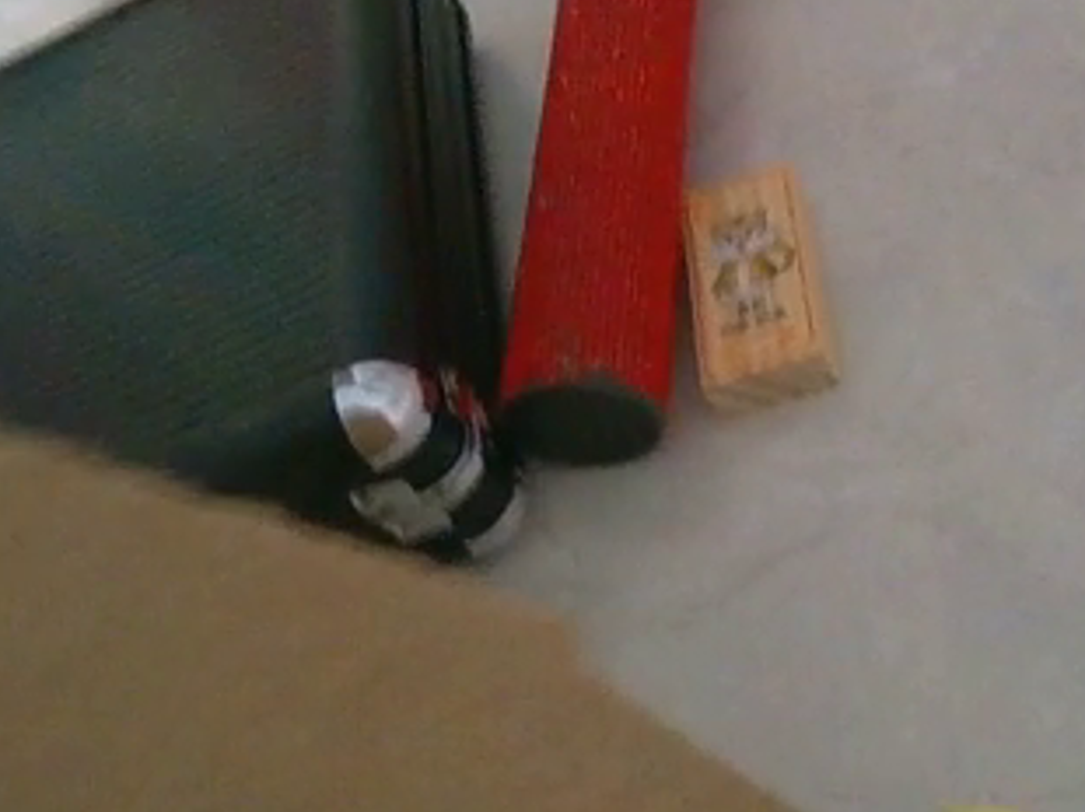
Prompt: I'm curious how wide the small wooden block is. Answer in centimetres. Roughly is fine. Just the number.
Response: 3

